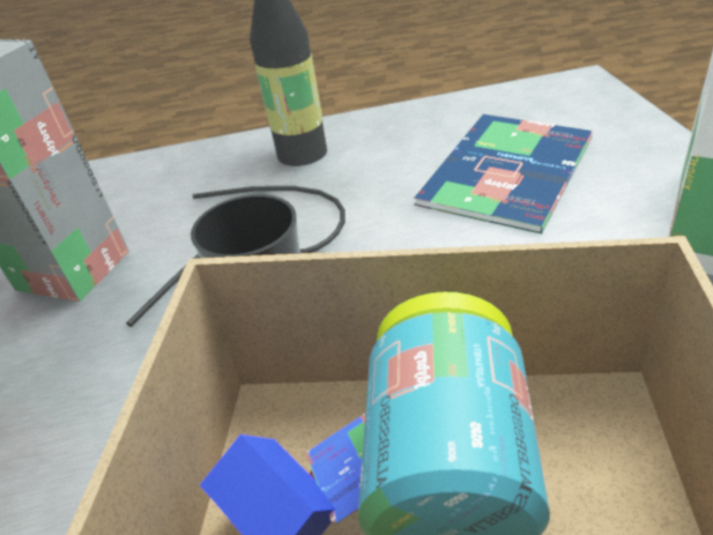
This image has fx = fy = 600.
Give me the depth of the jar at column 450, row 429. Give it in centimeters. The jar at column 450, row 429 sits about 24.5 cm away.
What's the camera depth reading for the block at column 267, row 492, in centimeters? About 32.1 cm from the camera.
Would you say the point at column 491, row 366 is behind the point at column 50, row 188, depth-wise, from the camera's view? No
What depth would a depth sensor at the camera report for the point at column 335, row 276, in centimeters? 37.6 cm.
